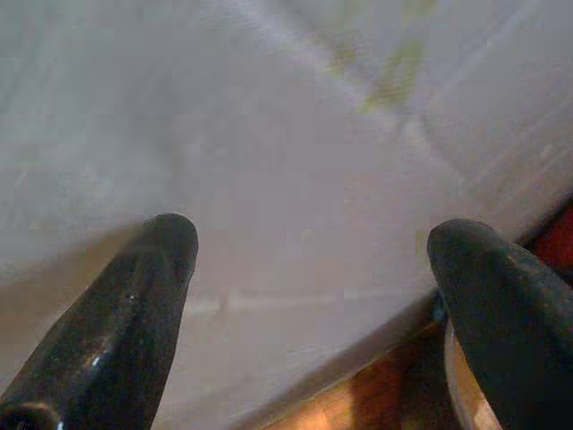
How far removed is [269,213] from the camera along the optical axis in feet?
0.444

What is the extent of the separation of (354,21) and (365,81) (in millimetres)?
21

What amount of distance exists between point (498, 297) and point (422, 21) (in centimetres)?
8.4

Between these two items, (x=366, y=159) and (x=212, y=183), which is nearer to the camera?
(x=212, y=183)

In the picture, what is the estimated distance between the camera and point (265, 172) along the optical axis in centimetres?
11.9

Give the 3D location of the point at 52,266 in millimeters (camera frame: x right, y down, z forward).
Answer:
(-66, 15, 102)

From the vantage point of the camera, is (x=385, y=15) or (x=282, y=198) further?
(x=282, y=198)

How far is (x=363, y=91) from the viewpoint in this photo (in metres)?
0.117

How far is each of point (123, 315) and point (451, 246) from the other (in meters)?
0.075

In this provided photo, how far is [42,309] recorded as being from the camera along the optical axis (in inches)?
4.40

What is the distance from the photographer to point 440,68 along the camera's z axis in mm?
128

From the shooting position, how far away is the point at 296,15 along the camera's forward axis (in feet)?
0.289

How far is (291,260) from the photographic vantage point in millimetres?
169

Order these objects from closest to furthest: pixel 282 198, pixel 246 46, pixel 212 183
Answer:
pixel 246 46
pixel 212 183
pixel 282 198

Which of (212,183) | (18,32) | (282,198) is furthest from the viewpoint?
(282,198)

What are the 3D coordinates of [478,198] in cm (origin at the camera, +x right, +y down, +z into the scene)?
(13.2, -1.1, 24.6)

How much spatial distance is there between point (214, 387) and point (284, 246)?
0.144 metres

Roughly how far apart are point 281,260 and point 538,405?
0.368 feet

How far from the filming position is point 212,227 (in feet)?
0.408

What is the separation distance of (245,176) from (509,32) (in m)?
0.112

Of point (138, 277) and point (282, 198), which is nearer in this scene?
point (138, 277)

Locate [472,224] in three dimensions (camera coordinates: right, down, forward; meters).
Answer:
(0.047, 0.002, 0.090)

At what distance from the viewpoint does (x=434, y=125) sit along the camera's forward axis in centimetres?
15.2
